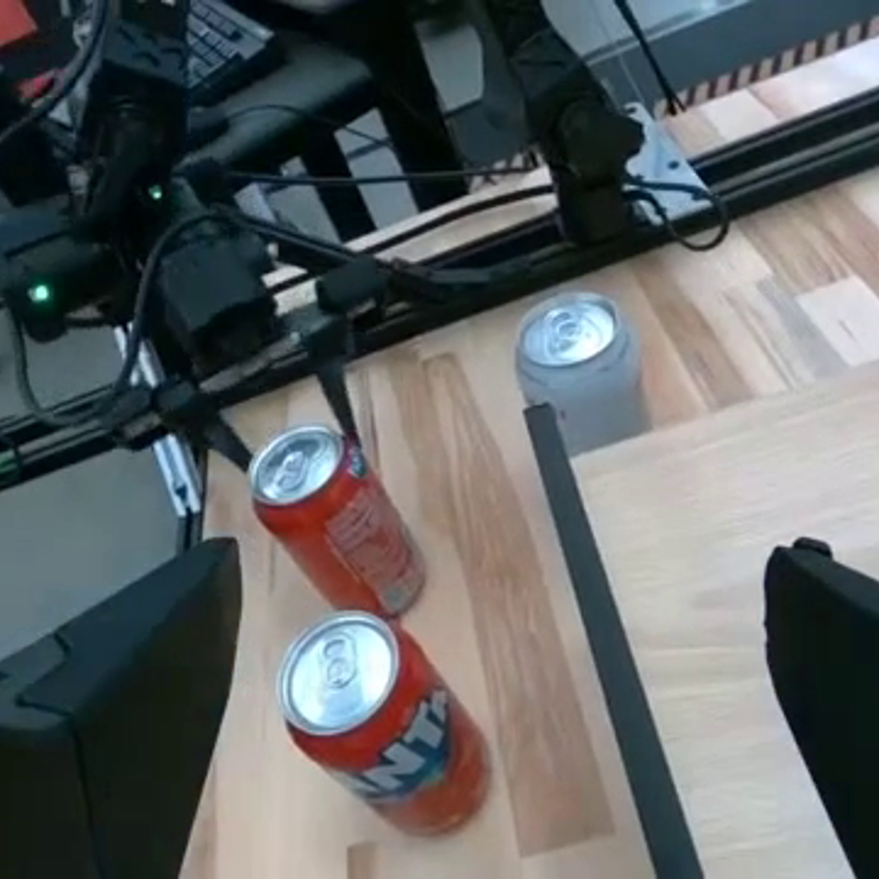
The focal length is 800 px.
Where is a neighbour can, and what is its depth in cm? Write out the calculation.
Pixel: (579, 352)
Edges: (524, 389), (638, 351)
Size in the image = √((638 − 524)² + (389 − 351)²) = 120 px
True size ≈ 6.1 cm
Depth = focal length × true size / size in the image = 800 × 6.1 / 120 = 40.7 cm
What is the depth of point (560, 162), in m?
0.575
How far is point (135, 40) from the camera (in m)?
0.412
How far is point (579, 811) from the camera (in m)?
0.373
